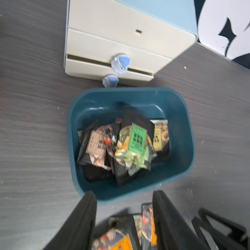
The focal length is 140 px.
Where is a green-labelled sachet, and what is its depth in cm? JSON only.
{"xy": [137, 138], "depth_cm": 25.6}
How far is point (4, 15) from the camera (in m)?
0.25
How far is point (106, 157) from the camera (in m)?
0.25
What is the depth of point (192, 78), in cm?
43.9
